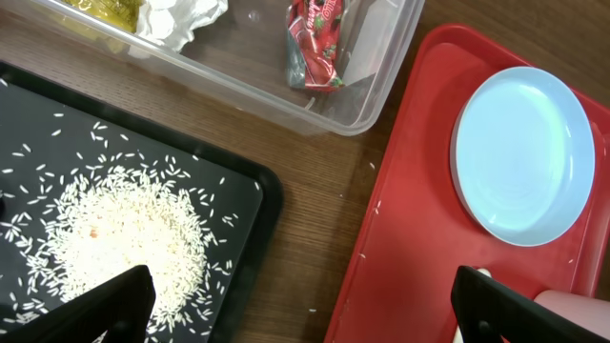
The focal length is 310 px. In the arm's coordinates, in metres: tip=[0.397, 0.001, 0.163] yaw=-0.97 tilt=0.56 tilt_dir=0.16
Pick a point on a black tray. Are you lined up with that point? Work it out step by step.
Black tray: pixel (39, 98)
Spot straight below the gripper: (251, 220)
Offset right in the picture ≈ -0.154 m
Offset up in the picture ≈ 0.091 m
Picture right, in the arm's axes = (cos(yaw), sin(yaw)) = (cos(-0.97), sin(-0.97)) = (0.565, -0.825)
Picture up, in the arm's axes = (-sin(yaw), cos(yaw)) = (0.825, 0.565)
Move = offset right × picture right + offset up × picture up = -0.154 × (0.565, -0.825) + 0.091 × (0.825, 0.565) = (-0.012, 0.178) m
New position = tip + move = (0.397, 0.001) + (-0.012, 0.178) = (0.385, 0.179) m
Length of the move = √((-0.012)² + 0.178²) = 0.178 m
Lined up (within 0.02 m)? 0.178 ≥ 0.02, so no
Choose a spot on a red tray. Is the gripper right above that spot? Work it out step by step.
Red tray: pixel (420, 238)
Spot straight below the gripper: (251, 220)
Offset right in the picture ≈ 0.164 m
Offset up in the picture ≈ -0.022 m
Picture right, in the arm's axes = (cos(yaw), sin(yaw)) = (cos(-0.97), sin(-0.97)) = (0.565, -0.825)
Picture up, in the arm's axes = (-sin(yaw), cos(yaw)) = (0.825, 0.565)
Move = offset right × picture right + offset up × picture up = 0.164 × (0.565, -0.825) + (-0.022) × (0.825, 0.565) = (0.075, -0.148) m
New position = tip + move = (0.397, 0.001) + (0.075, -0.148) = (0.472, -0.147) m
Length of the move = √(0.075² + (-0.148)²) = 0.166 m
Lined up (within 0.02 m)? 0.166 ≥ 0.02, so no
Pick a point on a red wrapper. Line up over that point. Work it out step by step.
Red wrapper: pixel (315, 14)
Spot straight below the gripper: (251, 220)
Offset right in the picture ≈ 0.044 m
Offset up in the picture ≈ 0.167 m
Picture right, in the arm's axes = (cos(yaw), sin(yaw)) = (cos(-0.97), sin(-0.97)) = (0.565, -0.825)
Picture up, in the arm's axes = (-sin(yaw), cos(yaw)) = (0.825, 0.565)
Move = offset right × picture right + offset up × picture up = 0.044 × (0.565, -0.825) + 0.167 × (0.825, 0.565) = (0.163, 0.058) m
New position = tip + move = (0.397, 0.001) + (0.163, 0.058) = (0.560, 0.059) m
Length of the move = √(0.163² + 0.058²) = 0.173 m
Already lined up (within 0.02 m)? 0.173 ≥ 0.02, so no
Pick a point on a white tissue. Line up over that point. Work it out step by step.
White tissue: pixel (170, 18)
Spot straight below the gripper: (251, 220)
Offset right in the picture ≈ -0.062 m
Offset up in the picture ≈ 0.144 m
Picture right, in the arm's axes = (cos(yaw), sin(yaw)) = (cos(-0.97), sin(-0.97)) = (0.565, -0.825)
Picture up, in the arm's axes = (-sin(yaw), cos(yaw)) = (0.825, 0.565)
Move = offset right × picture right + offset up × picture up = -0.062 × (0.565, -0.825) + 0.144 × (0.825, 0.565) = (0.084, 0.133) m
New position = tip + move = (0.397, 0.001) + (0.084, 0.133) = (0.481, 0.134) m
Length of the move = √(0.084² + 0.133²) = 0.157 m
Already lined up (within 0.02 m)? 0.157 ≥ 0.02, so no
